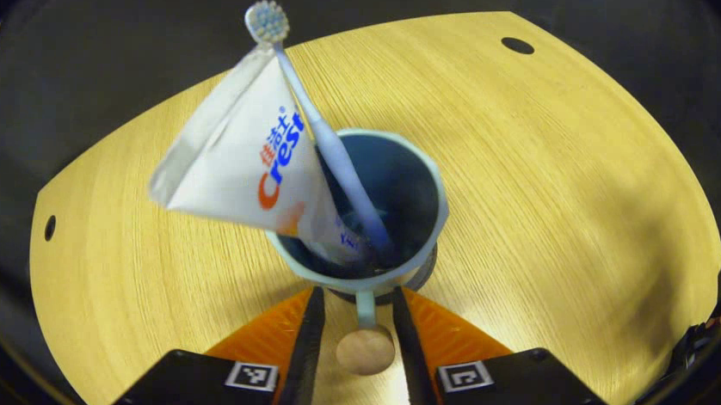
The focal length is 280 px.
farther from camera (the spot at pixel <378, 109> vs the spot at pixel <515, 223>) = spot at pixel <378, 109>
the spot at pixel <239, 275> observed depth (cm) = 27.0
range to the spot at pixel <137, 193> (cm) = 32.1
measured depth of the spot at pixel <507, 249> (cm) = 27.5
the spot at pixel <511, 113> depth value (cm) = 35.0
